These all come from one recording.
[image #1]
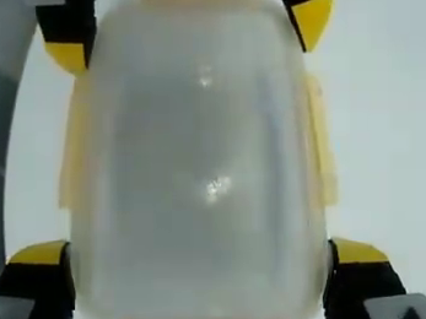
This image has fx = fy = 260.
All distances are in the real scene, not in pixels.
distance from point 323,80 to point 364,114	4.5 cm
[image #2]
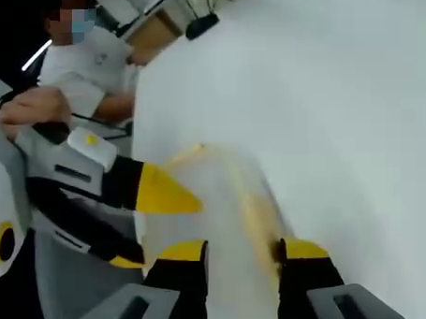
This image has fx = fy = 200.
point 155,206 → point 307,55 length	26.4 cm
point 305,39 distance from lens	23.9 cm
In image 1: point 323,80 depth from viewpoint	18.9 cm
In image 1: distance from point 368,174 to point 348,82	7.7 cm
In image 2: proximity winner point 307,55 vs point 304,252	point 304,252
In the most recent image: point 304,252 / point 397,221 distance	11.7 cm
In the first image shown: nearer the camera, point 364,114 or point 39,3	point 39,3
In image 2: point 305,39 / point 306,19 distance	6.9 cm
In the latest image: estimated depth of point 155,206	11.0 cm
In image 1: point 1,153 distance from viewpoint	18.7 cm
